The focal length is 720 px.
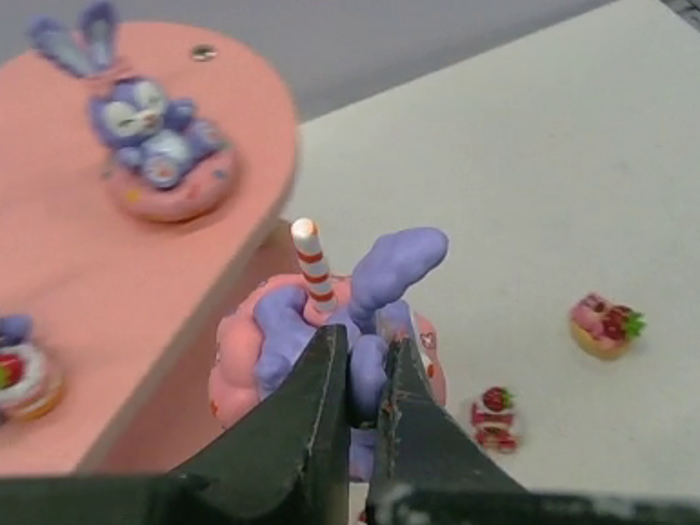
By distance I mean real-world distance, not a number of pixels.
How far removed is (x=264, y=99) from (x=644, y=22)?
739 millimetres

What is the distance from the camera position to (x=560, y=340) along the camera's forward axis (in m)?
0.676

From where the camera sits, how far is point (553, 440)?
24.46 inches

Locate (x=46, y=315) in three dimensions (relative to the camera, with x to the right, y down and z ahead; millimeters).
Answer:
(-129, 23, 312)

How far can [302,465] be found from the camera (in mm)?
80

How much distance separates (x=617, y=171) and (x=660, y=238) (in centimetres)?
10.0

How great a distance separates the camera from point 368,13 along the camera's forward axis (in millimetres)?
817

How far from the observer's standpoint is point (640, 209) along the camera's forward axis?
755mm

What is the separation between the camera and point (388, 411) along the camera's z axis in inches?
3.92

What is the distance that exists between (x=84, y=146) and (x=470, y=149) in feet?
1.775

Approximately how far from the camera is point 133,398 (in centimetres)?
29.8

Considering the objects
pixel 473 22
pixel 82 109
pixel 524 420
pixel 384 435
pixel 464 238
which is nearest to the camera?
pixel 384 435

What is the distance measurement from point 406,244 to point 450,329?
558mm

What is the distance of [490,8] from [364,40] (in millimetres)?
173

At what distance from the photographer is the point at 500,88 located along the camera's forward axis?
881 millimetres

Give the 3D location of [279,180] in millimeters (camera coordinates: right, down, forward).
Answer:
(-34, -39, 349)

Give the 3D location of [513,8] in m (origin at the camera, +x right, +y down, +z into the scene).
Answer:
(0.209, -0.324, 0.901)

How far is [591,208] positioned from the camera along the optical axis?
763 mm

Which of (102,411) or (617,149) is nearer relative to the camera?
(102,411)

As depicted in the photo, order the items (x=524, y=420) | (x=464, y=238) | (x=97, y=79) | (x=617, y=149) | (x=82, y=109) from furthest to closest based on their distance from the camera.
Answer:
(x=617, y=149) → (x=464, y=238) → (x=524, y=420) → (x=82, y=109) → (x=97, y=79)

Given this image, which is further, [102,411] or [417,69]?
[417,69]

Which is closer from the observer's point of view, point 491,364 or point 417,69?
point 491,364

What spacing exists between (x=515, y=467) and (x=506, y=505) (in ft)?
2.026
